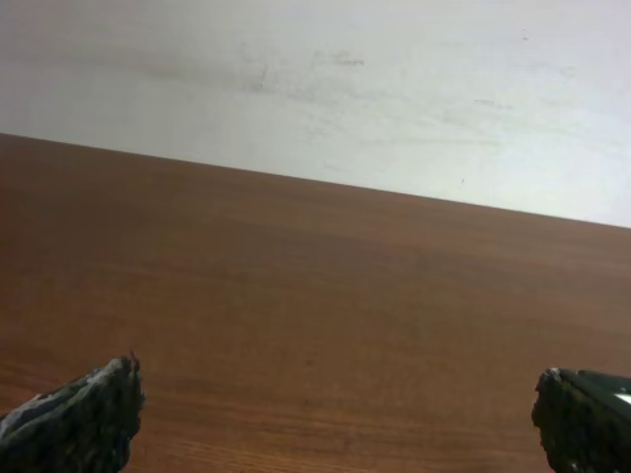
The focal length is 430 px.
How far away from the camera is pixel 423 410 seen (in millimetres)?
296

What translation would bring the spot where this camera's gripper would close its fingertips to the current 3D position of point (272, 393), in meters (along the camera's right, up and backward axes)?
(-0.036, -0.076, -0.207)

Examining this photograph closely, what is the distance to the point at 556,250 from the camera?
51.8 centimetres

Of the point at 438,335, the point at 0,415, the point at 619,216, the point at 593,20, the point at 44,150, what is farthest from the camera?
the point at 44,150

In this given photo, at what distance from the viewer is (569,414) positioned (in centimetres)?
8.2

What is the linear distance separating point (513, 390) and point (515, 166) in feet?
1.186

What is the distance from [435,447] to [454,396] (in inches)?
1.91

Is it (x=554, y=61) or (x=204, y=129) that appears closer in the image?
(x=554, y=61)

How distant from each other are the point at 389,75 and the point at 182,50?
0.271 m

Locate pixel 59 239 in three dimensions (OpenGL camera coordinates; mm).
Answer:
(-254, -3, -444)

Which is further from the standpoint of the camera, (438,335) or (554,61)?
(554,61)

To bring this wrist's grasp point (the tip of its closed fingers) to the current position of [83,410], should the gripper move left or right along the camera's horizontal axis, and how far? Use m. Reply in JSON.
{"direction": "left", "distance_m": 0.047}

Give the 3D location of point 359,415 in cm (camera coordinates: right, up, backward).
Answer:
(3.0, -12.3, -29.0)

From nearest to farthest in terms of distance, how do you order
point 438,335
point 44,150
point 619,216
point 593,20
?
point 438,335, point 593,20, point 619,216, point 44,150

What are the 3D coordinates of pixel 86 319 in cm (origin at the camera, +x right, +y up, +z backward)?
(-18.0, -6.6, -35.0)

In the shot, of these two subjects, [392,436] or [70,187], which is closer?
[392,436]

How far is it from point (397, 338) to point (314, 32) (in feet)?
1.278

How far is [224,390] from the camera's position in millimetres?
300

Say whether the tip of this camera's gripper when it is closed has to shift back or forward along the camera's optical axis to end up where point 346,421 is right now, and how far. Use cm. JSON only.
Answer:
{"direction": "forward", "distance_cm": 19.1}

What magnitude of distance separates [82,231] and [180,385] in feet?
0.791

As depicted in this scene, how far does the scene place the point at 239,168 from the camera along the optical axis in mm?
639

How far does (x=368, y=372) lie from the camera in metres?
0.324

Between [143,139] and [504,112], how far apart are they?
50.4 centimetres

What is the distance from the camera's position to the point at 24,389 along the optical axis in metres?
0.290

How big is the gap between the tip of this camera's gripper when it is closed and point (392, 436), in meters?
0.212

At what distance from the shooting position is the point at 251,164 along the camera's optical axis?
633mm

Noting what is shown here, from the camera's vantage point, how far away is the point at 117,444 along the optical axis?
0.294 feet
